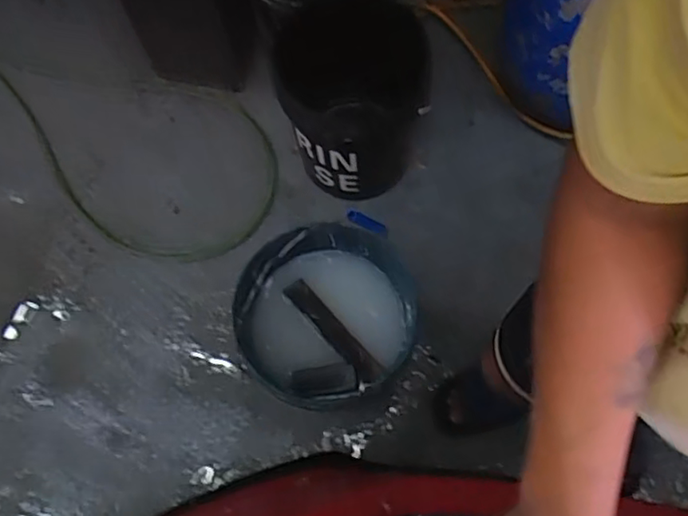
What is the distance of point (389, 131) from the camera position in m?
1.443

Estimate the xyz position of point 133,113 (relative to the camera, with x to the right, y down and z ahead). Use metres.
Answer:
(-0.570, -0.393, 1.650)

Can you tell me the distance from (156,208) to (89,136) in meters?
0.323

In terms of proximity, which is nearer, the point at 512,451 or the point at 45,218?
the point at 512,451

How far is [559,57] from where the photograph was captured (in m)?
1.237

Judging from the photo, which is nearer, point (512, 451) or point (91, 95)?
point (512, 451)

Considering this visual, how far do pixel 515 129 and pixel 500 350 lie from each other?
3.151 feet

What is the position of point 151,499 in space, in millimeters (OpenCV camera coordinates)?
(-384, 481, 1261)

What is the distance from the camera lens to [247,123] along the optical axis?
161.2cm

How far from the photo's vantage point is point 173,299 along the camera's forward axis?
137.0 cm

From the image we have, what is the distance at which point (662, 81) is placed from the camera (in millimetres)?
275

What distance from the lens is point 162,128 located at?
162.8 centimetres

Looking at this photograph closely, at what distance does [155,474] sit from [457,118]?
107.5cm

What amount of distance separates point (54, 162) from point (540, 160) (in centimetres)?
127.5

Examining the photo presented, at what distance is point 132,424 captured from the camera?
4.092 ft

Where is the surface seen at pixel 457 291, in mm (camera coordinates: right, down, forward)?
(267, 76, 1418)

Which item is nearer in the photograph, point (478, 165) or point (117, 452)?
point (117, 452)

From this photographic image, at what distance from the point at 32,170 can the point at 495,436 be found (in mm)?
1323

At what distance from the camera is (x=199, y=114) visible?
1588 mm

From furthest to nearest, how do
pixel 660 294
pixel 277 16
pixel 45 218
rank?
pixel 45 218 → pixel 277 16 → pixel 660 294

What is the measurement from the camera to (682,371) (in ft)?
1.315

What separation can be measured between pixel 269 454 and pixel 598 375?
1006 millimetres

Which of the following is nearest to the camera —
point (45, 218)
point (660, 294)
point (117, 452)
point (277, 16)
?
point (660, 294)
